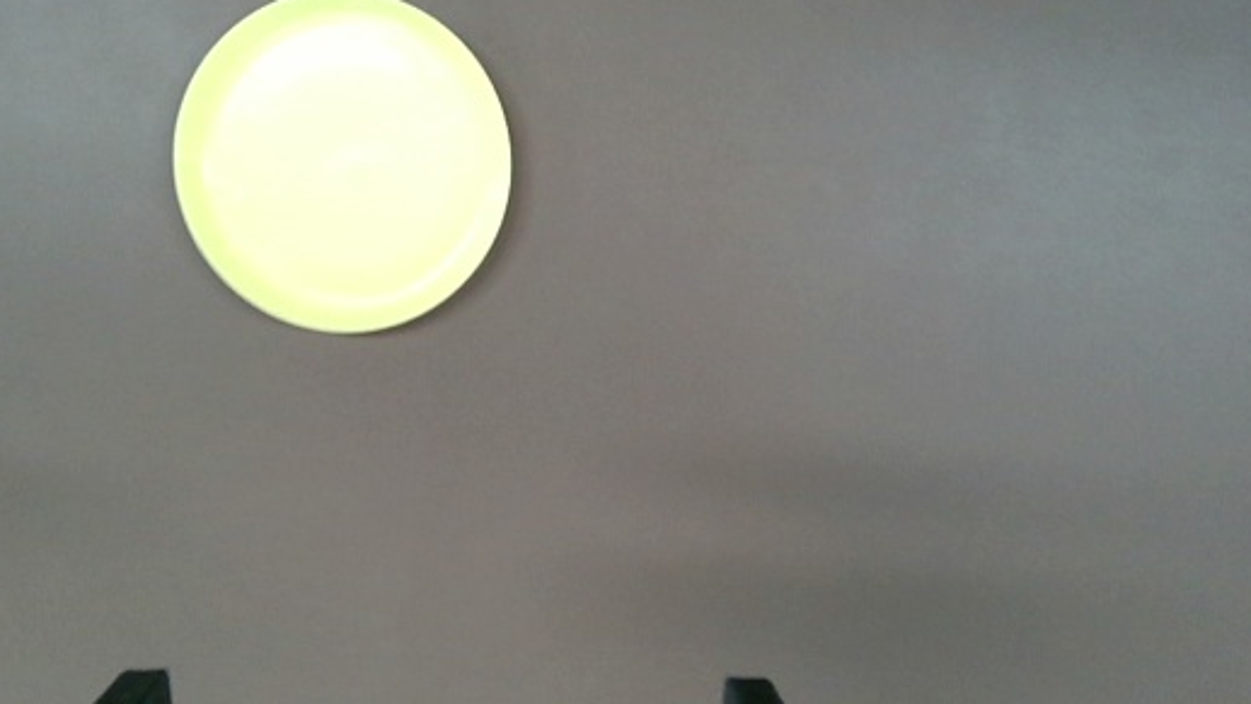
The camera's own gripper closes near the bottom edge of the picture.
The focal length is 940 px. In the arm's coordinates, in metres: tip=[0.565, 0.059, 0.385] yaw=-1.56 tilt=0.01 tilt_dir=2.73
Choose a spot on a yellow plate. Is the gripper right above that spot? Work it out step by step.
Yellow plate: pixel (344, 156)
Spot straight below the gripper: (495, 382)
Gap right in the picture ~ -0.083 m
Gap up in the picture ~ 0.130 m
Picture right, in the arm's axes = (cos(yaw), sin(yaw)) = (cos(-1.56), sin(-1.56)) = (0.011, -1.000)
Picture up, in the arm's axes = (-sin(yaw), cos(yaw)) = (1.000, 0.011)
Move = gap right * picture right + gap up * picture up = -0.083 * (0.011, -1.000) + 0.130 * (1.000, 0.011) = (0.129, 0.084) m
Target = tip + move = (0.565, 0.059) + (0.129, 0.084) = (0.694, 0.143) m
Length of the move = sqrt(0.129**2 + 0.084**2) = 0.154 m
Lined up (within 0.02 m)? 0.154 >= 0.02, so no
